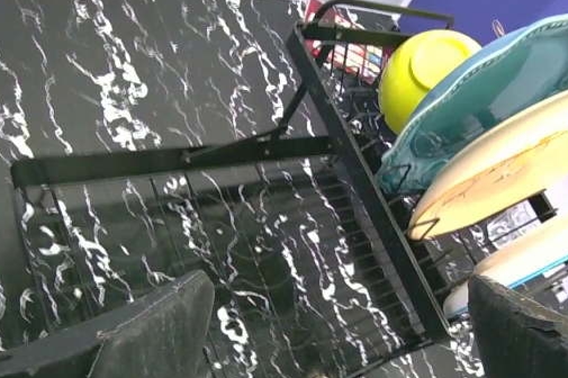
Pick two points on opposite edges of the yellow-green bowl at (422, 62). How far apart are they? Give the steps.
Actual size ≈ 9.2 cm
Opposite edges: (380, 109), (455, 31)
Size in the image = sqrt((455 - 380)^2 + (109 - 31)^2) = 108 px
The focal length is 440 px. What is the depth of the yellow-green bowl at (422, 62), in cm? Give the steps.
Depth = focal length * actual size / size in the image = 440 * 9.2 / 108 = 37.5 cm
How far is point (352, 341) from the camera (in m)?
0.525
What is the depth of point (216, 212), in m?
0.513
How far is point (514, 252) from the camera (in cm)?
24.7
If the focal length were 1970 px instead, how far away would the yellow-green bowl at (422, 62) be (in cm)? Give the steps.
Depth = focal length * actual size / size in the image = 1970 * 9.2 / 108 = 167.8 cm
